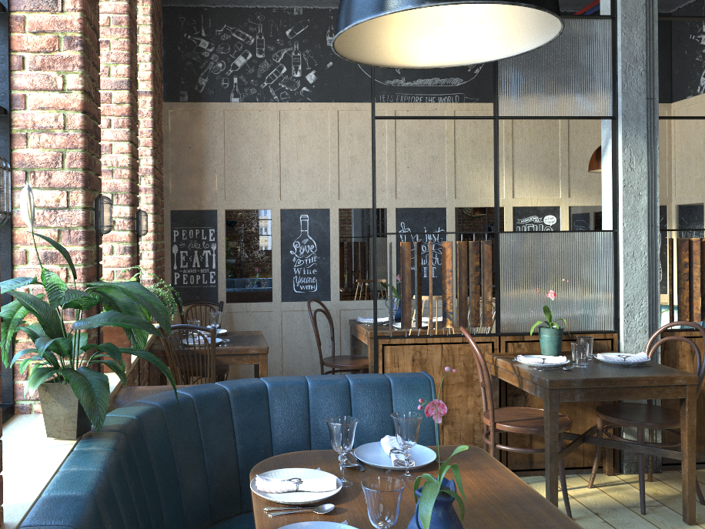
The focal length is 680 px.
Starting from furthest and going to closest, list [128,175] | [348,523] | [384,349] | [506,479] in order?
[384,349] > [128,175] > [506,479] > [348,523]

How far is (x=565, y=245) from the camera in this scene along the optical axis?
4162 mm

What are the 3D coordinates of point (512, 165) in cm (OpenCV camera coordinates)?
(134, -84, 592)

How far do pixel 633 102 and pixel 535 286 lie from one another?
3.96 ft

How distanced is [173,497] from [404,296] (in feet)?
6.57

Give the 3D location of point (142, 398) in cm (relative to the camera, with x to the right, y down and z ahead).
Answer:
(-81, 52, 258)

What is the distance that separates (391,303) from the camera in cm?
393

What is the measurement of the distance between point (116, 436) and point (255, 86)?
13.3 feet

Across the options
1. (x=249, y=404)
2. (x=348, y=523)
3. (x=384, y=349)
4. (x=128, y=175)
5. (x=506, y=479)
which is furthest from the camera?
(x=384, y=349)

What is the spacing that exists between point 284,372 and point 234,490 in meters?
3.06

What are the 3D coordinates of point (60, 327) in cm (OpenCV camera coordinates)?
(-88, 19, 198)

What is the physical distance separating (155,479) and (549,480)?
1.97 m

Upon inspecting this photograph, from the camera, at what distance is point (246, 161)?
18.0ft

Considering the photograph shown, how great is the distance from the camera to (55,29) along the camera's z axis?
2.17 m

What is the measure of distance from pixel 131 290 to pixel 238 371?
148 inches

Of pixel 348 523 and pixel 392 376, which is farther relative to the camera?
pixel 392 376

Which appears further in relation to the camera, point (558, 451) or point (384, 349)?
point (384, 349)

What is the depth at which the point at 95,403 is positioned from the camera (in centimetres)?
179

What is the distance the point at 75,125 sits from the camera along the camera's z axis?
219cm

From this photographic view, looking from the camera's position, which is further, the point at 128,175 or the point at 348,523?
the point at 128,175

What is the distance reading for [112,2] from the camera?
132 inches

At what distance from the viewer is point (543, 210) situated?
5993mm

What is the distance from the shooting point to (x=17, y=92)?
2160 mm
